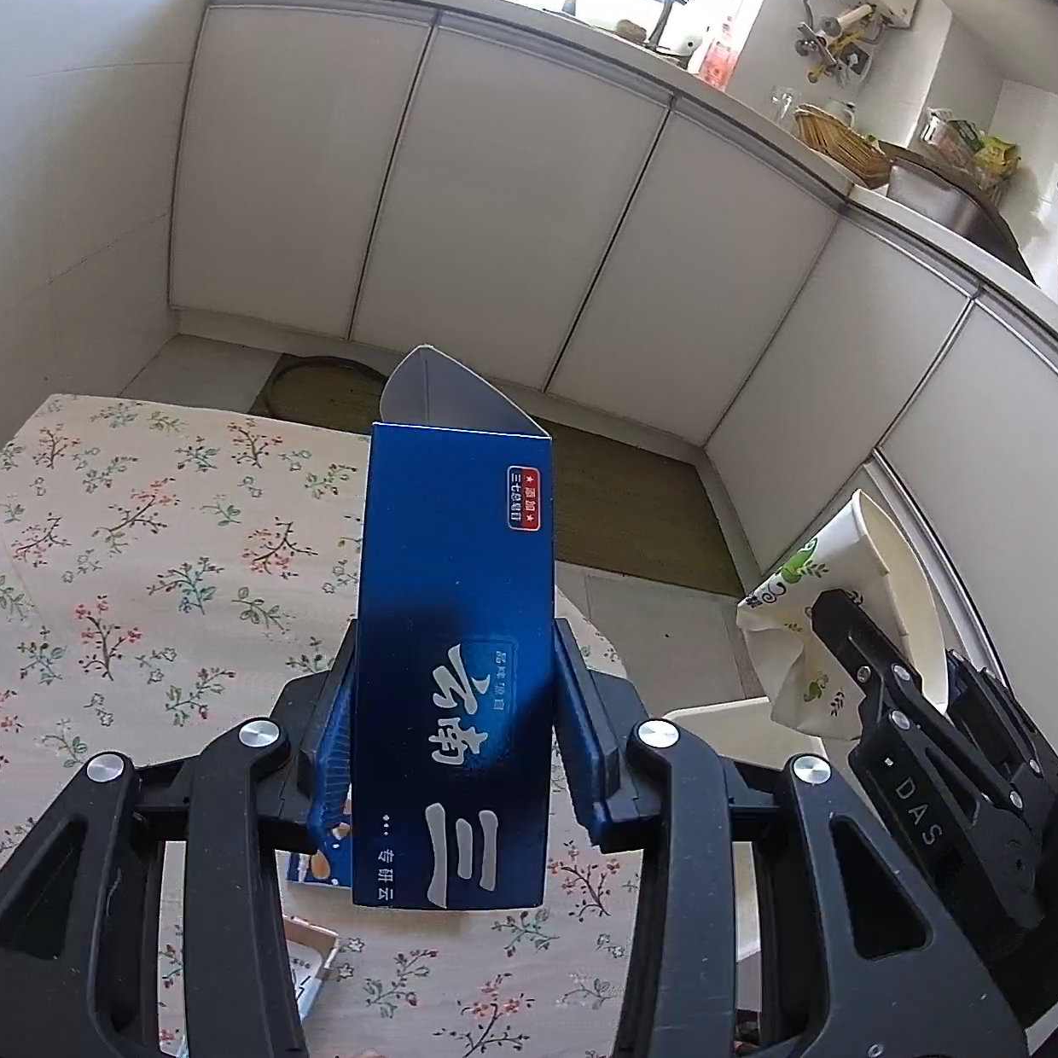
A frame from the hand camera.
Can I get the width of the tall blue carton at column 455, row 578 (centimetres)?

3.7 cm.

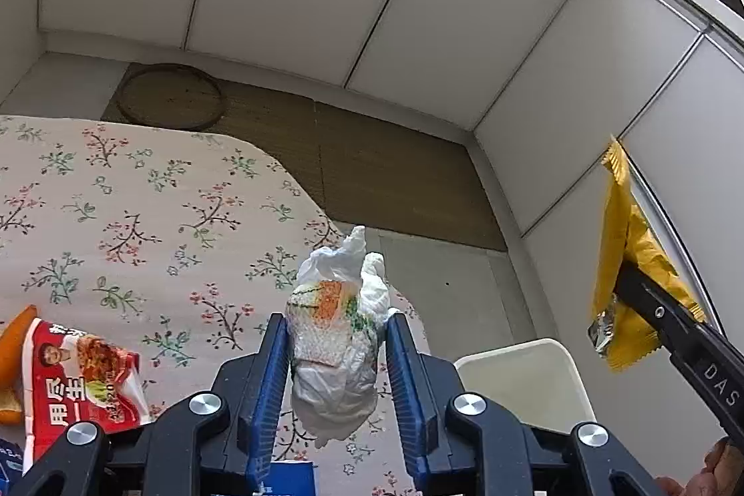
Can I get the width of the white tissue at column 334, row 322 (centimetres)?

2.5 cm.

